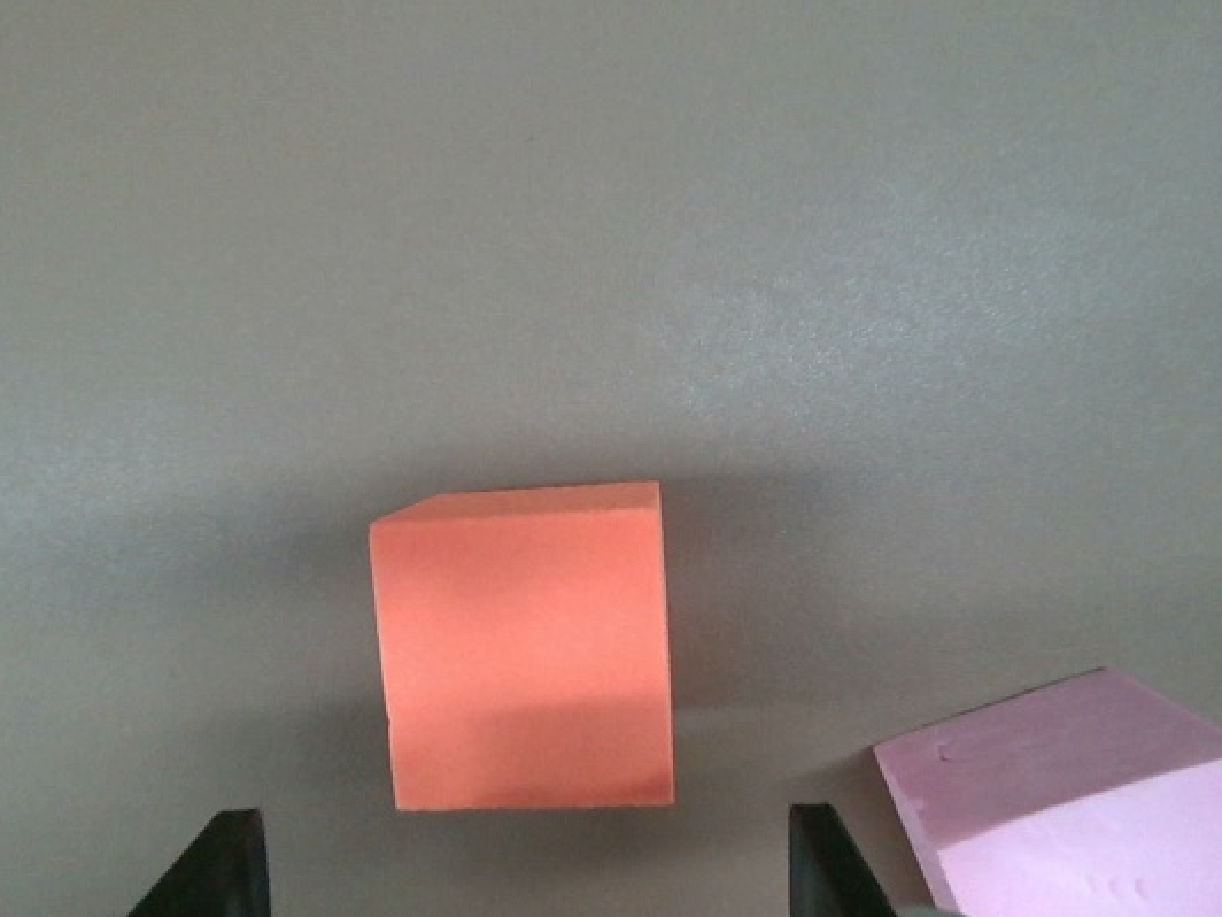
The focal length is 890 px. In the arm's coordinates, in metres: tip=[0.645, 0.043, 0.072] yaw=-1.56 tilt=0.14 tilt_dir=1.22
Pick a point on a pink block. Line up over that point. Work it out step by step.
Pink block: pixel (1099, 837)
Where the gripper would land: (548, 777)
Offset right in the picture ≈ 0.108 m
Offset up in the picture ≈ -0.009 m
Picture right, in the arm's axes = (cos(yaw), sin(yaw)) = (cos(-1.56), sin(-1.56)) = (0.011, -1.000)
Picture up, in the arm's axes = (-sin(yaw), cos(yaw)) = (1.000, 0.011)
Move = offset right × picture right + offset up × picture up = 0.108 × (0.011, -1.000) + (-0.009) × (1.000, 0.011) = (-0.008, -0.108) m
Goal = tip + move = (0.645, 0.043) + (-0.008, -0.108) = (0.637, -0.065) m
Distance to move = √((-0.008)² + (-0.108)²) = 0.108 m
Lined up to begin with (within 0.02 m)? 0.108 ≥ 0.02, so no
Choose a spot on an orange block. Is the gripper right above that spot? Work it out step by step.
Orange block: pixel (524, 649)
Where the gripper would land: (548, 777)
Offset right in the picture ≈ -0.004 m
Offset up in the picture ≈ 0.027 m
Picture right, in the arm's axes = (cos(yaw), sin(yaw)) = (cos(-1.56), sin(-1.56)) = (0.011, -1.000)
Picture up, in the arm's axes = (-sin(yaw), cos(yaw)) = (1.000, 0.011)
Move = offset right × picture right + offset up × picture up = -0.004 × (0.011, -1.000) + 0.027 × (1.000, 0.011) = (0.027, 0.004) m
Goal = tip + move = (0.645, 0.043) + (0.027, 0.004) = (0.672, 0.047) m
Distance to move = √(0.027² + 0.004²) = 0.027 m
Lined up (within 0.02 m)? 0.027 ≥ 0.02, so no
